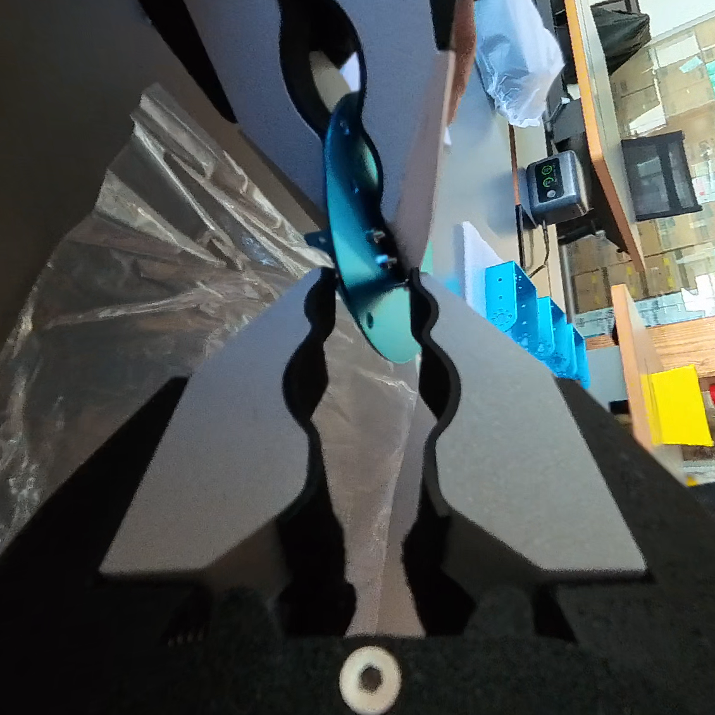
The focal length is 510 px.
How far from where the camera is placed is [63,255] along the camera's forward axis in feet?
0.500

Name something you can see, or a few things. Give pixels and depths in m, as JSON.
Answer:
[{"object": "screen", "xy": [554, 185], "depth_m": 0.600}, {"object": "white plastic bag", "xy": [515, 57], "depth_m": 0.508}, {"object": "plate", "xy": [386, 327], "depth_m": 0.142}]

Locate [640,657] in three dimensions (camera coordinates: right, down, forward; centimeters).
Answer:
(3.1, 3.2, 5.5)

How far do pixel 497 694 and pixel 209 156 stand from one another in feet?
0.666

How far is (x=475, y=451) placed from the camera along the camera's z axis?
0.080 meters

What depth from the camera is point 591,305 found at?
4.199 meters

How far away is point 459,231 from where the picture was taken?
409 millimetres

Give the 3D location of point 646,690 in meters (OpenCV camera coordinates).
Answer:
(0.028, 0.032, 0.049)

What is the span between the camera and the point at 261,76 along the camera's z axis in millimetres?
131

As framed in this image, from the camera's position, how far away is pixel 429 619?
10.47 inches

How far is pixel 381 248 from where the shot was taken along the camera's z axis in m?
0.143

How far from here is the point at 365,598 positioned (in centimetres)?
23.7
